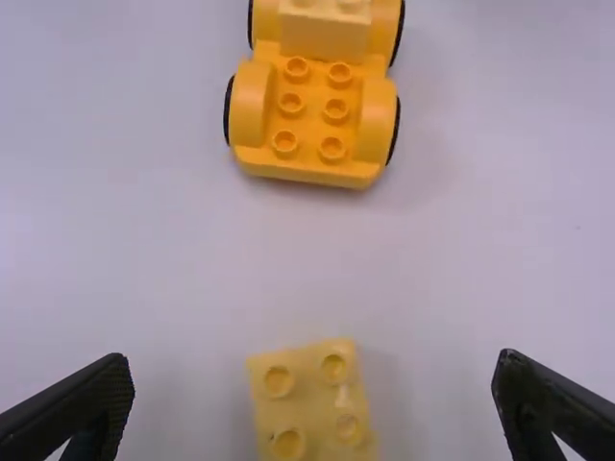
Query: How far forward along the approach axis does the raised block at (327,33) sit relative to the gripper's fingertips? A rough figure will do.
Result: Roughly 8 centimeters.
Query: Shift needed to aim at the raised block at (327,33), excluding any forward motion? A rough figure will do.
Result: Slide 1 centimeter right and 8 centimeters up.
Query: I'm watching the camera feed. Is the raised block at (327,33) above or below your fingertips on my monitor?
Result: The raised block at (327,33) appears above the fingertips in the 2D image.
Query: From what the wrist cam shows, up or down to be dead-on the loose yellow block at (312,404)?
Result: Looks like down.
